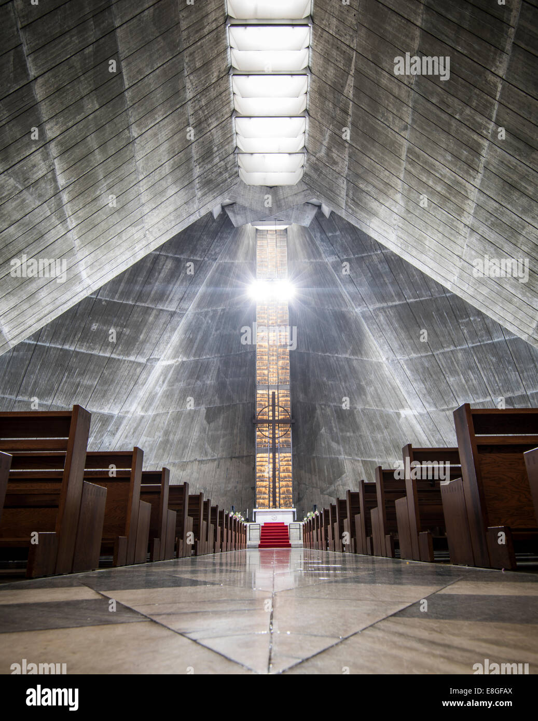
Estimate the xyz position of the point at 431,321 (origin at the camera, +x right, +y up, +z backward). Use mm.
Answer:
(3331, 801, -10508)

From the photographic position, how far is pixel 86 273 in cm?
776

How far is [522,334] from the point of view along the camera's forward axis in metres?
7.62

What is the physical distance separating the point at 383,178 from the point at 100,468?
550 centimetres

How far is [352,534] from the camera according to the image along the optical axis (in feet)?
22.8

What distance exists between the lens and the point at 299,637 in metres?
0.93

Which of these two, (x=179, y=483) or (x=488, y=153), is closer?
(x=488, y=153)

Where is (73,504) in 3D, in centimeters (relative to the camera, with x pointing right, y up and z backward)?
(-116, -85, -304)

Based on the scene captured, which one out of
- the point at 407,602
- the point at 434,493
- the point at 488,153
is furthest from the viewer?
the point at 488,153

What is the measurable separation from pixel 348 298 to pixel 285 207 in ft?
8.91

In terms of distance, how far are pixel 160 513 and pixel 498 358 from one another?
731 centimetres

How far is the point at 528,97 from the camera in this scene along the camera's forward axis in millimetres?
4953

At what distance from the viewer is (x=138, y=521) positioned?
14.1 feet

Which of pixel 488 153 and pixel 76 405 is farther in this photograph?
pixel 488 153

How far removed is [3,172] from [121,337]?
233 inches

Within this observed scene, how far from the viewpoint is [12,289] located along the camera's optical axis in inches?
262

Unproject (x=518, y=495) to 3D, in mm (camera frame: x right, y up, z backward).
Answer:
(1573, -849, -3240)

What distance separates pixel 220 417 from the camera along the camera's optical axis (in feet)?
55.6

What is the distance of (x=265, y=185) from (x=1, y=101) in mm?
6751

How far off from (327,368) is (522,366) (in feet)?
25.1

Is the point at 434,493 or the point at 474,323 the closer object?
the point at 434,493

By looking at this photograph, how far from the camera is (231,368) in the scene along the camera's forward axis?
1712 centimetres
